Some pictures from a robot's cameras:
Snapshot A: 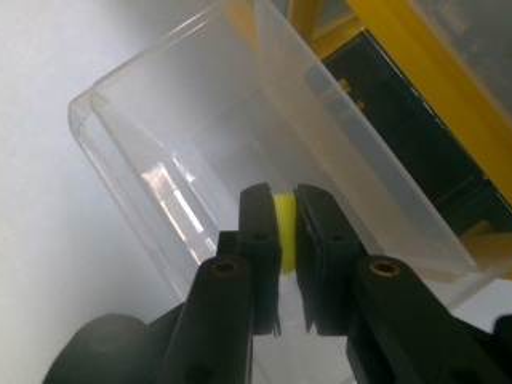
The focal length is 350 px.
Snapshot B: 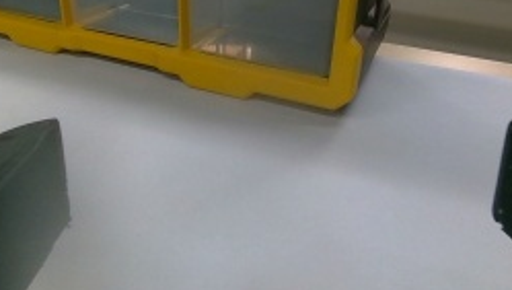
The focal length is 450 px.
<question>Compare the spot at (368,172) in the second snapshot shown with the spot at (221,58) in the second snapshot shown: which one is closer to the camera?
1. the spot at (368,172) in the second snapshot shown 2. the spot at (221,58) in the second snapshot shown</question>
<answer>1</answer>
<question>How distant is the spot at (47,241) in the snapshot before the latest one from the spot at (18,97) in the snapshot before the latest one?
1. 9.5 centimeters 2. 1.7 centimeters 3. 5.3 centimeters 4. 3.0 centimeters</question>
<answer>1</answer>
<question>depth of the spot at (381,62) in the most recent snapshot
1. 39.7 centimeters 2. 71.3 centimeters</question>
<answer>1</answer>
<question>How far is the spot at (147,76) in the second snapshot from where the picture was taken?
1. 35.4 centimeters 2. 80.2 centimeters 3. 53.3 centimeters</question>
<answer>1</answer>
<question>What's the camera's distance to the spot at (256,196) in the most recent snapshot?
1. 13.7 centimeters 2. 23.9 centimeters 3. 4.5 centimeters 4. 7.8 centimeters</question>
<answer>2</answer>
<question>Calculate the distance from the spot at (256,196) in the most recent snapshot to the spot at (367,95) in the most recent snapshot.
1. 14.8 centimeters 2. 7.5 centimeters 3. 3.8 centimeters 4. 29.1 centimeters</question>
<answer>1</answer>
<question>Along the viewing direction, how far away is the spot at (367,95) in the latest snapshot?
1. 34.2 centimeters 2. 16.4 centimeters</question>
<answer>1</answer>
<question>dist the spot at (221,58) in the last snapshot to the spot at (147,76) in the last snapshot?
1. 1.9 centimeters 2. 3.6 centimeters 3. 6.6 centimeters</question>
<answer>3</answer>
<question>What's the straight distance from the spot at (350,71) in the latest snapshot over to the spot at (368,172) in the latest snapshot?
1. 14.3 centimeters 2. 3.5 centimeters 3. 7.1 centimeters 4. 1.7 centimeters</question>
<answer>3</answer>
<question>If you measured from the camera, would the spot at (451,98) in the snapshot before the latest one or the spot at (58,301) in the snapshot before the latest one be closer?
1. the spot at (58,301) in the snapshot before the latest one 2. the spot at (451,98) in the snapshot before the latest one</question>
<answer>2</answer>
